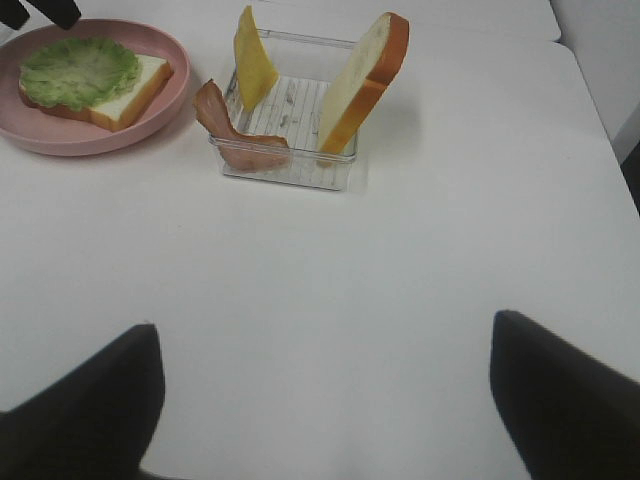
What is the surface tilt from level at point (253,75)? 78°
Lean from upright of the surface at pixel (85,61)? 88°
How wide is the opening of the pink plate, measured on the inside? 19 cm
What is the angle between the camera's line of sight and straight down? 37°
